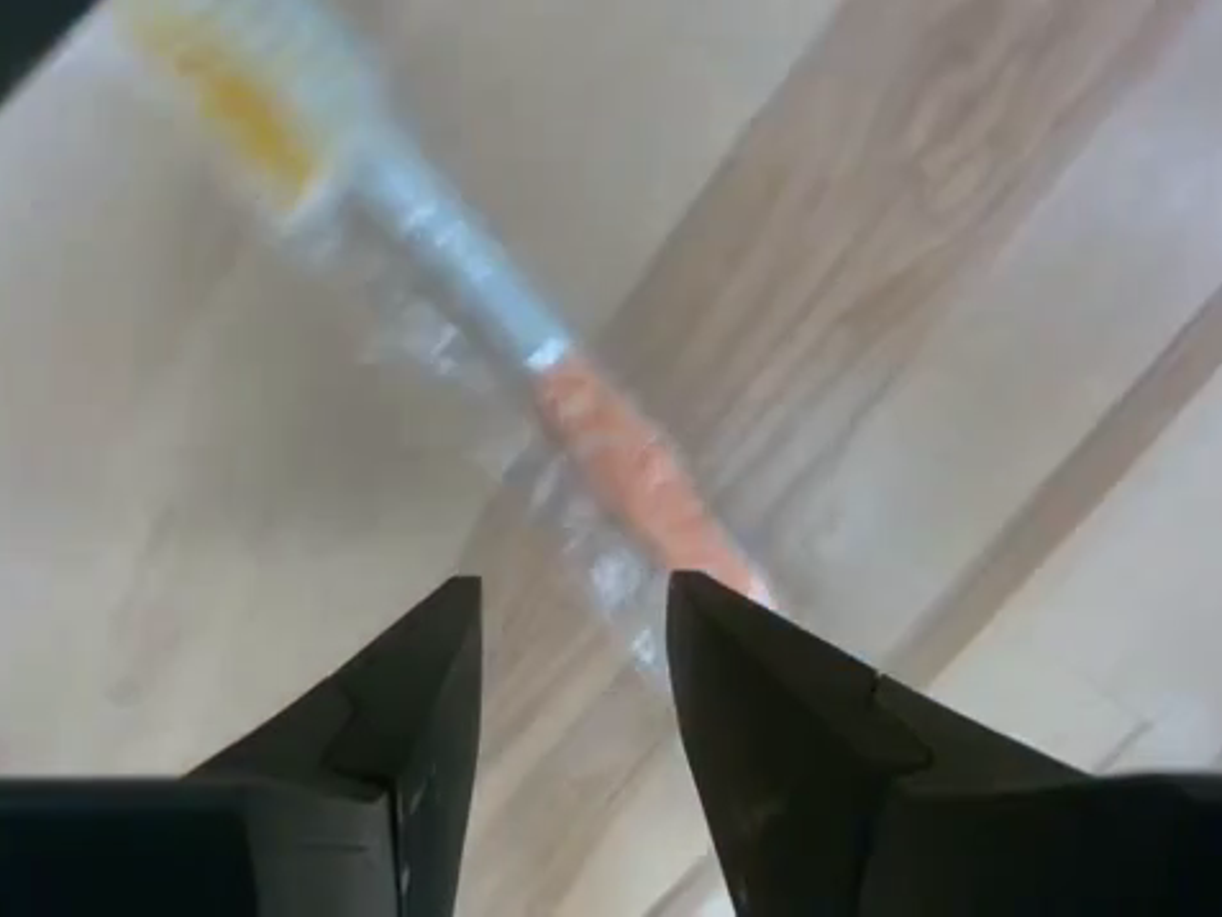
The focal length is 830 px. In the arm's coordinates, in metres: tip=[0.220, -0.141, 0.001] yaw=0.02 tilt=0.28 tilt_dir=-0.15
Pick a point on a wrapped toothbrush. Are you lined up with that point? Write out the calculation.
Wrapped toothbrush: pixel (529, 403)
Going straight down, the gripper lands at: (545, 550)
Offset right in the picture: about -0.004 m
Offset up in the picture: about 0.023 m
Picture right, in the arm's axes = (cos(yaw), sin(yaw)) = (cos(0.02), sin(0.02)) = (1.000, 0.020)
Picture up, in the arm's axes = (-sin(yaw), cos(yaw)) = (-0.020, 1.000)
Move = offset right * picture right + offset up * picture up = -0.004 * (1.000, 0.020) + 0.023 * (-0.020, 1.000) = (-0.004, 0.023) m
Target = tip + move = (0.220, -0.141) + (-0.004, 0.023) = (0.216, -0.118) m
Length of the move = sqrt((-0.004)^2 + 0.023^2) = 0.023 m
Lined up (within 0.02 m)? 0.023 >= 0.02, so no
